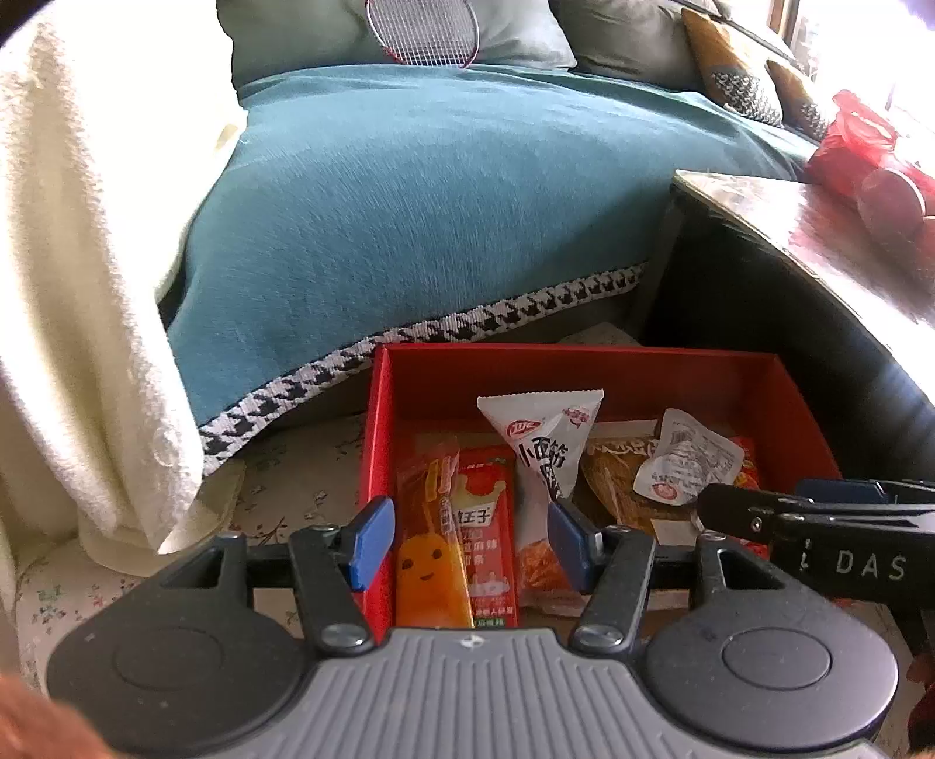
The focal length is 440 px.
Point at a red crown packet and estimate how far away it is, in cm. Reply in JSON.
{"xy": [482, 496], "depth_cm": 23.7}
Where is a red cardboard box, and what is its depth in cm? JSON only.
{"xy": [426, 388], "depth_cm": 26.6}
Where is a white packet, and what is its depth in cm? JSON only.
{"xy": [693, 457], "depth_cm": 24.4}
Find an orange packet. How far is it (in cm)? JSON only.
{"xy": [433, 596], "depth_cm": 19.8}
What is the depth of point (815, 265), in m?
0.222
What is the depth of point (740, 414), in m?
0.297
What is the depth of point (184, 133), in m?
0.185
